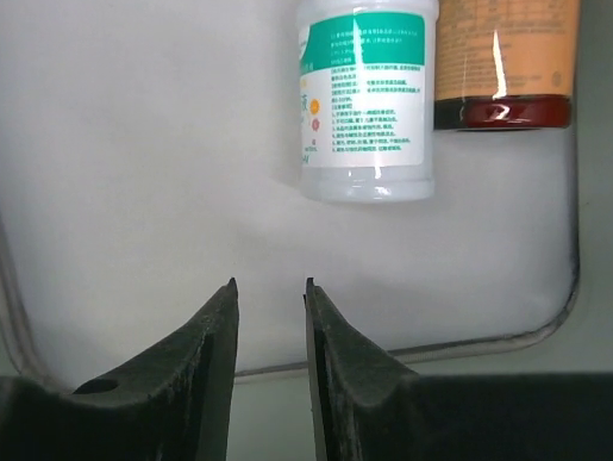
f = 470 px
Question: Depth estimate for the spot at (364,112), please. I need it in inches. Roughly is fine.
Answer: Around 6 in

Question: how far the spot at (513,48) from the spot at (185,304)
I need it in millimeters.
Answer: Around 153 mm

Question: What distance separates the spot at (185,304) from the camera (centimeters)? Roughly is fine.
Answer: Around 20 cm

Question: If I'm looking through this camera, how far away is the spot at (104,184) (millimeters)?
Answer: Around 186 mm

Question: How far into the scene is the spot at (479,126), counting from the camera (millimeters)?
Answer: Around 150 mm

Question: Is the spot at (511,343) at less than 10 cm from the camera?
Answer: No

